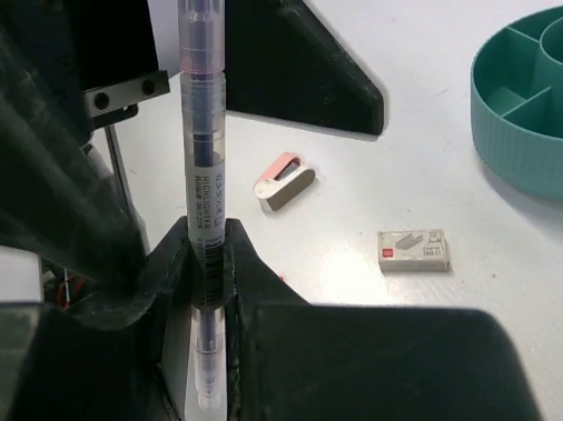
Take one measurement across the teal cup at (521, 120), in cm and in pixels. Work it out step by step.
Actual size ≈ 14.7 cm
Endpoints: (521, 18), (521, 191)
Apparent size = 191 - 18 = 173 px
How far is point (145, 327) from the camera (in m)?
0.065
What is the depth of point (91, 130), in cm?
14.8
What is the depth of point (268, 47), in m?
0.137
